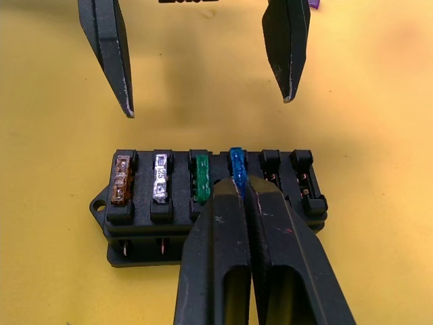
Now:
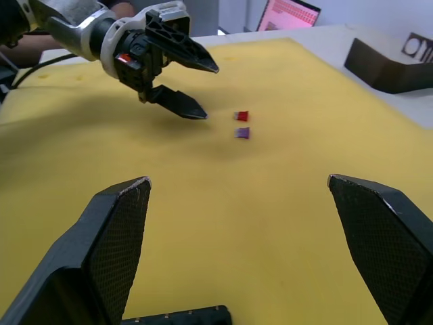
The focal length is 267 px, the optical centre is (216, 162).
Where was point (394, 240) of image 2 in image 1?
on the gripper
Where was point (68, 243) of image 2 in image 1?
on the gripper
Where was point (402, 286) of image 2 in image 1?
on the gripper
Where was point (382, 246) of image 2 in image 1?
on the gripper
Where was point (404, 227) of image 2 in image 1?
on the gripper
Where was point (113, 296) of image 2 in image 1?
on the gripper
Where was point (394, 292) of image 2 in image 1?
on the gripper
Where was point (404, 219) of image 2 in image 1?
on the gripper
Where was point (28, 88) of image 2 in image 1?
out of view
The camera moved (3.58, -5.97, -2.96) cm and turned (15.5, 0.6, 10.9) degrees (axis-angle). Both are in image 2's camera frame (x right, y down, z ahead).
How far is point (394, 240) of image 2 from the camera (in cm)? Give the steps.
In image 1: it moves with the camera, so can't triangulate
Depth by eye ≈ 6.7 cm
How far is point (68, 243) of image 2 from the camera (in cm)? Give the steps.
In image 1: it moves with the camera, so can't triangulate
Depth by eye ≈ 5.9 cm
